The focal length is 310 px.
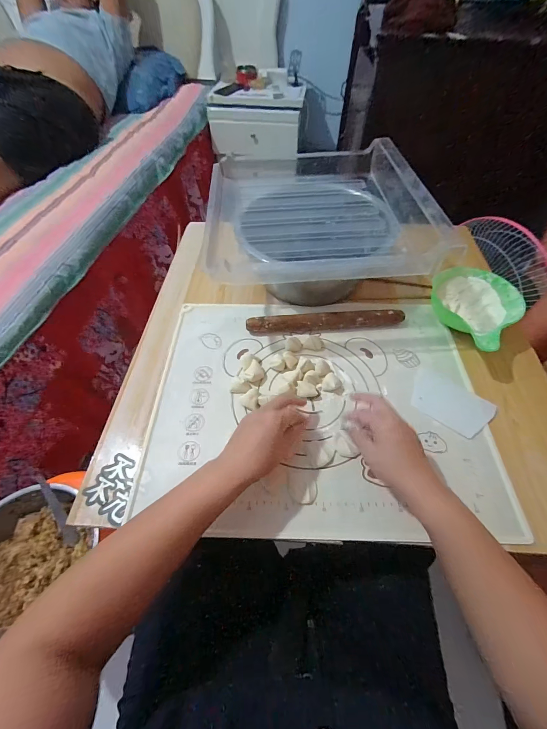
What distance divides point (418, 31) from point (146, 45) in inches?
52.93

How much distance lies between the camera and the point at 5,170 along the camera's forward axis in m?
0.898

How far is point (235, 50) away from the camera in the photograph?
1.505 m

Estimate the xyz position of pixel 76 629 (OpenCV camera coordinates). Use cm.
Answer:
(-15.1, 20.3, 23.4)

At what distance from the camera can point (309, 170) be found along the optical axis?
1.592 m

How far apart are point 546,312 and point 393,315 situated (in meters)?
0.380

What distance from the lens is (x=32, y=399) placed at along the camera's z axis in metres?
0.713

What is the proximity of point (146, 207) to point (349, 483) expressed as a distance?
1.157 meters

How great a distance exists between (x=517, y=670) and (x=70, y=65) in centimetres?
180.0

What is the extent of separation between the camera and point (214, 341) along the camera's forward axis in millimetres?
557

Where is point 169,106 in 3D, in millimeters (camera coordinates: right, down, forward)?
(-466, -1156, 1368)

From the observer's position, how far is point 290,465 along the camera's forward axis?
0.425 meters

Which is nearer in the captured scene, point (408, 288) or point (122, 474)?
point (122, 474)

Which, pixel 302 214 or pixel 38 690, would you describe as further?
pixel 302 214

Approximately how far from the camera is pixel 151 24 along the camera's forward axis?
4.461ft

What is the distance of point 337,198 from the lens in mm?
617

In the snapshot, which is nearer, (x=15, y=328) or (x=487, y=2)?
(x=15, y=328)

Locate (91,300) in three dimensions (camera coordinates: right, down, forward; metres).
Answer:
(-0.527, -0.186, 0.887)

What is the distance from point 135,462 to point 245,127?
5.509 ft

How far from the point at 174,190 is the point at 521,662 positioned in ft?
4.972

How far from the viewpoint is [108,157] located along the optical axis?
1.083 meters

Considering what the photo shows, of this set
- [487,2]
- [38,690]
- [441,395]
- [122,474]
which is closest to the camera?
[38,690]

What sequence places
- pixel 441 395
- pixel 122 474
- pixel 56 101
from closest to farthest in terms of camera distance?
pixel 122 474 → pixel 441 395 → pixel 56 101
